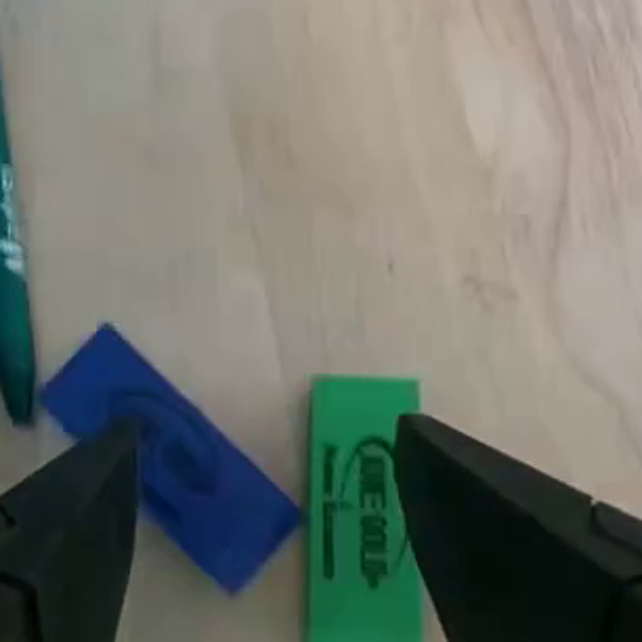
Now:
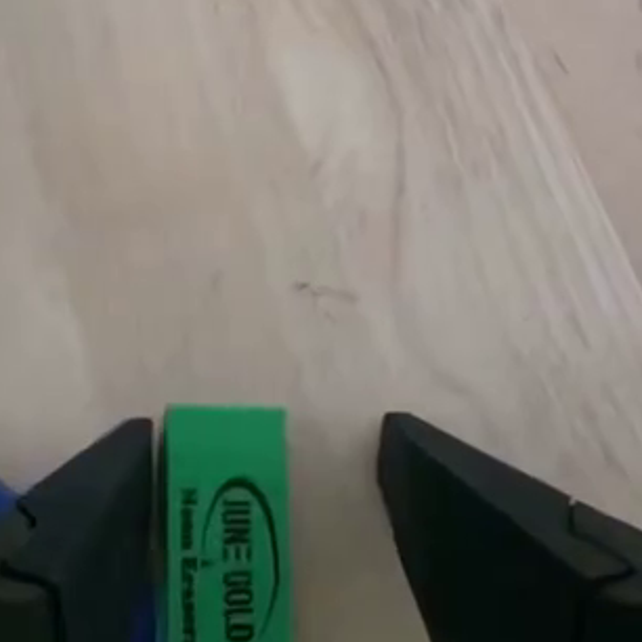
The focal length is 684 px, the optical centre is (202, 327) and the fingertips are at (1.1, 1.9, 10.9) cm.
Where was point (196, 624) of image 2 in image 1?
[334, 557]
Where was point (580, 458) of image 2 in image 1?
out of view
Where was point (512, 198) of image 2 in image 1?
out of view
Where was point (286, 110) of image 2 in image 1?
[465, 118]
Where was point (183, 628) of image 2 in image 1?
[323, 559]
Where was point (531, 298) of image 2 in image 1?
out of view
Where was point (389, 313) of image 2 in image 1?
[544, 313]
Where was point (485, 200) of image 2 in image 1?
[639, 223]
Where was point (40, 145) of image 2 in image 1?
[234, 125]
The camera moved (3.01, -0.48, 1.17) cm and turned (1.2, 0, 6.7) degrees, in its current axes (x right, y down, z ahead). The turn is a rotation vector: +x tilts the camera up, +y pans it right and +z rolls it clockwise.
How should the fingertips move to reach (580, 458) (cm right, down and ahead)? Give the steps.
In image 1: out of view, so can't triangulate
Depth ≈ 10.2 cm
Right of the camera = (x - centre x) × depth / focal length = (580 - 202) × 10.2 / 684 = 5.6 cm
Down from the camera = (y - centre y) × depth / focal length = (458 - 327) × 10.2 / 684 = 2.0 cm
Offset = (right, down, depth) - fingertips = (5.6, 2.0, 10.2) - (1.1, 1.9, 10.9) = (4.5, 0.1, -0.7) cm
Between the fingers? maybe
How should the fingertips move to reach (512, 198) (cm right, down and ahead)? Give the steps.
In image 1: out of view, so can't triangulate
Depth ≈ 11.1 cm
Right of the camera = (x - centre x) × depth / focal length = (512 - 202) × 11.1 / 684 = 5.0 cm
Down from the camera = (y - centre y) × depth / focal length = (198 - 327) × 11.1 / 684 = -2.1 cm
Offset = (right, down, depth) - fingertips = (5.0, -2.1, 11.1) - (1.1, 1.9, 10.9) = (3.9, -4.0, 0.2) cm
Between the fingers? no
